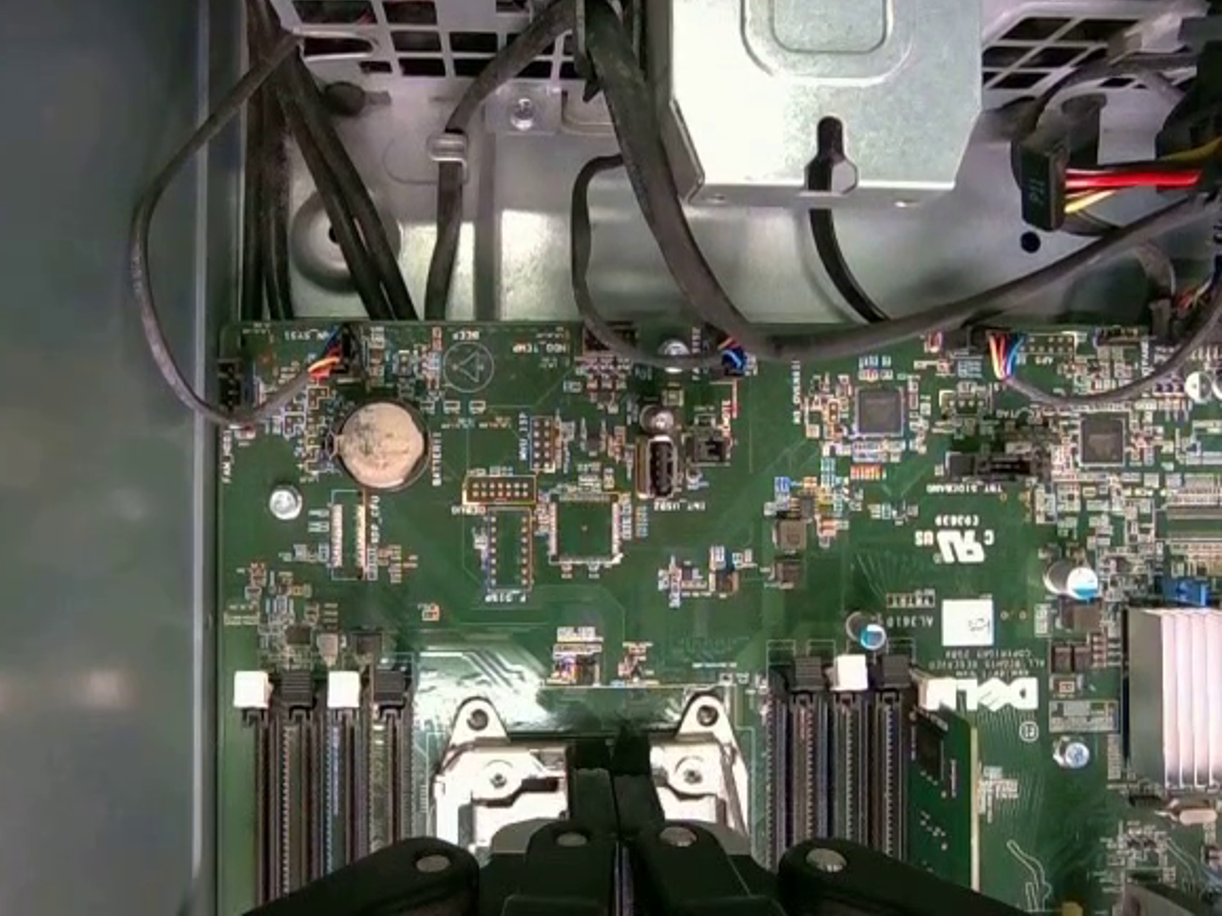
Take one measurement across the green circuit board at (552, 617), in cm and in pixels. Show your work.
Real size: about 22.4 cm
Edges: (220, 616), (1119, 619)
Size in pixels = sqrt((1119 - 220)^2 + (619 - 616)^2) = 899 px
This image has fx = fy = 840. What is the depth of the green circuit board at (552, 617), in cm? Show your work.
Distance = focal length * real size / size in pixels = 840 * 22.4 / 899 = 20.9 cm
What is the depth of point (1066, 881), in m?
0.21
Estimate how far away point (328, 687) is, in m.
0.20
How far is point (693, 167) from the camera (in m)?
0.12
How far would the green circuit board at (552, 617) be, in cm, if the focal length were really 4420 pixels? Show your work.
Distance = focal length * real size / size in pixels = 4420 * 22.4 / 899 = 110.1 cm
